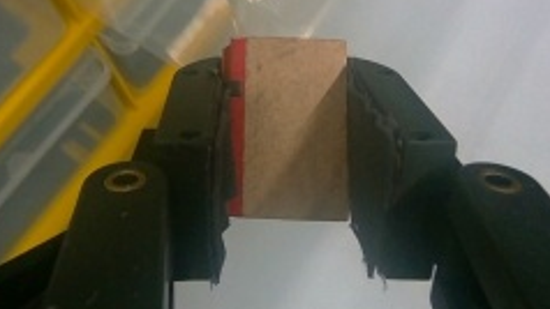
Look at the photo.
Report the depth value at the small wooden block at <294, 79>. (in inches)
3.6

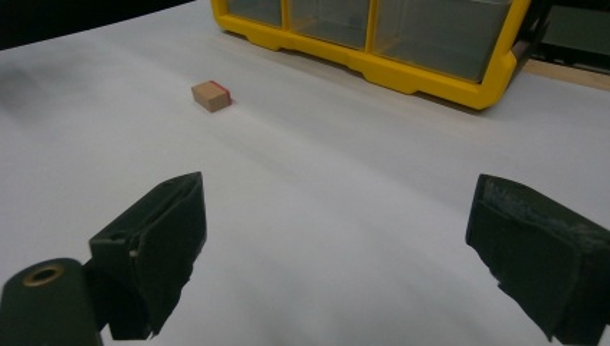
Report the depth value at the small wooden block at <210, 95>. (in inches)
11.8

